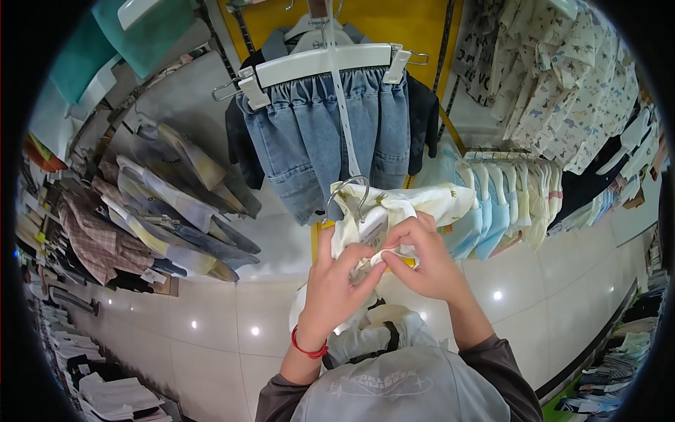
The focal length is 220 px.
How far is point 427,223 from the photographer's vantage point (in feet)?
0.831

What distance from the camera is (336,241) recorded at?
0.761ft

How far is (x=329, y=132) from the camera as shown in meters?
0.281

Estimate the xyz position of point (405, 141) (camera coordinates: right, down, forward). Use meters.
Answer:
(0.102, -0.133, 0.339)

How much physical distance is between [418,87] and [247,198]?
29.77 inches

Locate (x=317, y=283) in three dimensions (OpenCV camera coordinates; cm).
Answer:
(-3.1, 7.1, 23.4)

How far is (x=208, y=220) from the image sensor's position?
1.699ft

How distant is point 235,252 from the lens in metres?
0.669

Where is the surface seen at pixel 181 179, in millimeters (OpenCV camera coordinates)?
(-602, -152, 618)

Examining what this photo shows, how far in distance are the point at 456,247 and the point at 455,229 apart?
0.075m

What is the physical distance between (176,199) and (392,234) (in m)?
0.494

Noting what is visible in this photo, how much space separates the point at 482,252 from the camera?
0.684m

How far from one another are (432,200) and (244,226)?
1.107 metres

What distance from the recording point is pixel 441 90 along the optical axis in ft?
1.757

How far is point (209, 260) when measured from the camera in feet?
1.506

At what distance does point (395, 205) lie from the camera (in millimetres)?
240

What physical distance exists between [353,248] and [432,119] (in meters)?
0.282
